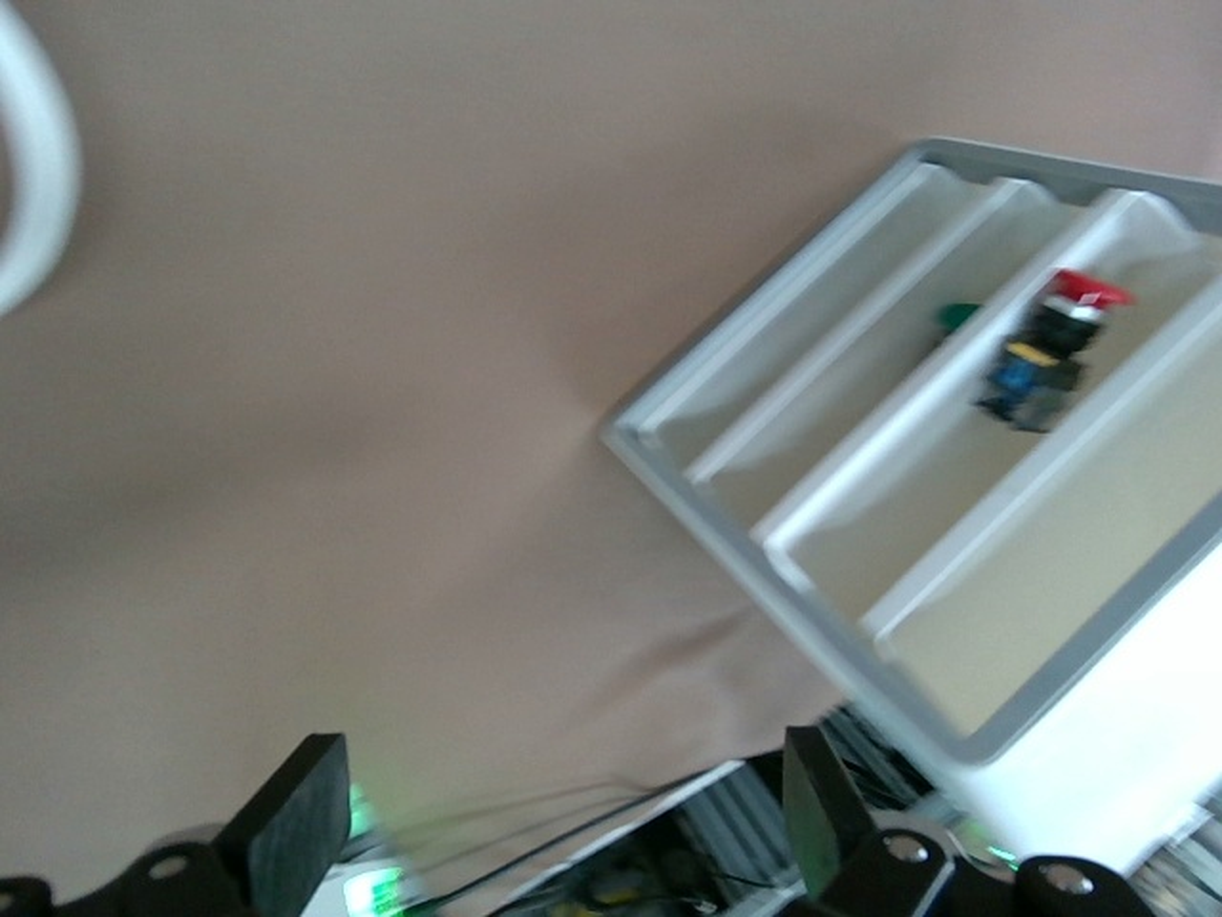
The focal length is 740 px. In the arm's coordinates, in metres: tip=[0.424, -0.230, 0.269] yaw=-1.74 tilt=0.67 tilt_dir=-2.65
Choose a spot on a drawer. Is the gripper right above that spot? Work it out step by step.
Drawer: pixel (917, 507)
Spot straight below the gripper: (353, 316)
Error right in the image ≈ 0.223 m
Error up in the image ≈ -0.080 m
Image right, in the arm's axes = (cos(yaw), sin(yaw)) = (cos(-1.74), sin(-1.74)) = (-0.168, -0.986)
Image up, in the arm's axes = (-sin(yaw), cos(yaw)) = (0.986, -0.168)
Move = error right * image right + error up * image up = 0.223 * (-0.168, -0.986) + (-0.080) * (0.986, -0.168) = (-0.116, -0.206) m
Target = tip + move = (0.424, -0.230) + (-0.116, -0.206) = (0.308, -0.436) m
Distance to move = sqrt((-0.116)^2 + (-0.206)^2) = 0.236 m
Lined up (within 0.02 m)? 0.236 >= 0.02, so no
